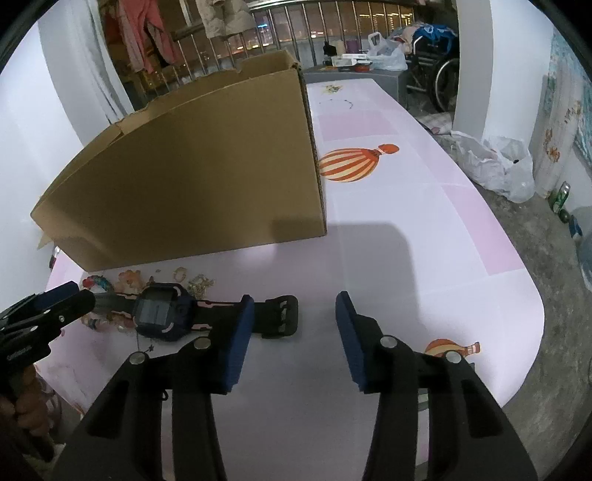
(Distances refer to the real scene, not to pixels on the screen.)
Query: Checking: how far is pixel (416, 232) from pixel (167, 236)? Round it.
Result: about 0.18 meters
Query: Range to pixel (225, 193)? Round it.
Result: about 0.12 meters
Query: From where this photo was taken, how far away is pixel (464, 349)? Round it.
Result: about 0.09 meters
